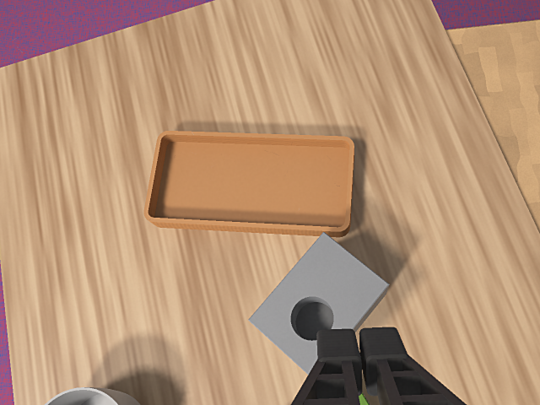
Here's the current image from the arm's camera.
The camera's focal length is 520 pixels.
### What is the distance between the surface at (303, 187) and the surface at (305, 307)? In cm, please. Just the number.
7.5

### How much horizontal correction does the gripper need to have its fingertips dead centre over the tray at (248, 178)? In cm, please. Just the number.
12.3

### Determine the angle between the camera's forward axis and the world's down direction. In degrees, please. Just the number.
21

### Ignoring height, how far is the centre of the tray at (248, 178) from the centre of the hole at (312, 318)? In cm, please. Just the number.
9.5

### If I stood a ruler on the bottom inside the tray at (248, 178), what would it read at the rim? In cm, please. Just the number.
1.1

